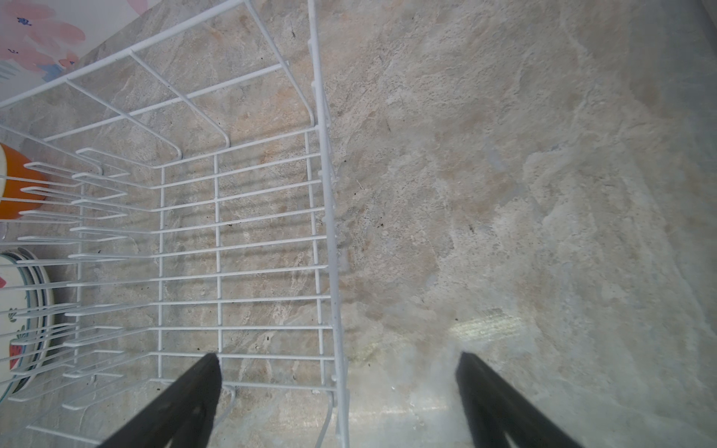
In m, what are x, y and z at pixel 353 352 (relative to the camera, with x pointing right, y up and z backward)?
(0.014, -0.116, -0.241)

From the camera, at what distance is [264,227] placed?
0.282m

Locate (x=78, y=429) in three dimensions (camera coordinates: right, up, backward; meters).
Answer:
(-0.352, -0.260, -0.338)

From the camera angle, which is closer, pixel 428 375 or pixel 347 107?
pixel 428 375

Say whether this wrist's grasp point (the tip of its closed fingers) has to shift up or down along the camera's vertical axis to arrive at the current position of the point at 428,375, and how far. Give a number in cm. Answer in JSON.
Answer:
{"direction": "down", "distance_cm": 7.4}

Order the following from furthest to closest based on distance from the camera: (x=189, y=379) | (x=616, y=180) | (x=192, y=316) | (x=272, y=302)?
(x=192, y=316) → (x=272, y=302) → (x=616, y=180) → (x=189, y=379)

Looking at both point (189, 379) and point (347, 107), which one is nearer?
point (189, 379)

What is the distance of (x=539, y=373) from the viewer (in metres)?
0.197

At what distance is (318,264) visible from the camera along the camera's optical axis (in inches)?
10.19

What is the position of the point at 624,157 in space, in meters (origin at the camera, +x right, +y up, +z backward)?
(0.220, 0.048, -0.194)

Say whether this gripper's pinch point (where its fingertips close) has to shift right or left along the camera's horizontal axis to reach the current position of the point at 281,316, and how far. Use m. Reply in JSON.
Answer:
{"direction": "left", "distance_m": 0.060}

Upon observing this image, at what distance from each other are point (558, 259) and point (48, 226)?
26.33 inches

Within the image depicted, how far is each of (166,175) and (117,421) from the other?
0.990 feet

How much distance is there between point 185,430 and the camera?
77 millimetres

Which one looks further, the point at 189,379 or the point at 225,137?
the point at 225,137

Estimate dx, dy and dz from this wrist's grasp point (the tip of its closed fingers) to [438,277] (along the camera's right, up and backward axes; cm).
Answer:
(9.0, 0.6, -13.1)

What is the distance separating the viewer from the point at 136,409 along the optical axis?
0.312 m

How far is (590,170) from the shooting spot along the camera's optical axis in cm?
19.9

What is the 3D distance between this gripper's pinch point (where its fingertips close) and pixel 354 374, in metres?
0.167

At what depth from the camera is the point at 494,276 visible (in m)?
0.212

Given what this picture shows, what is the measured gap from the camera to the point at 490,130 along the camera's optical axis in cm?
22.4

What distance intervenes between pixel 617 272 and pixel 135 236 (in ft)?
1.666

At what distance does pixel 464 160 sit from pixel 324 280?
0.171 metres

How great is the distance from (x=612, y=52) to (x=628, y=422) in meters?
0.263

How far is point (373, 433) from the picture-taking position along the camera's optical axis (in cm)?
22.9

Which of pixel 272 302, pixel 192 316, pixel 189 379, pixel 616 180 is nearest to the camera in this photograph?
pixel 189 379

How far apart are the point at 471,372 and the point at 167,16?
1.701 feet
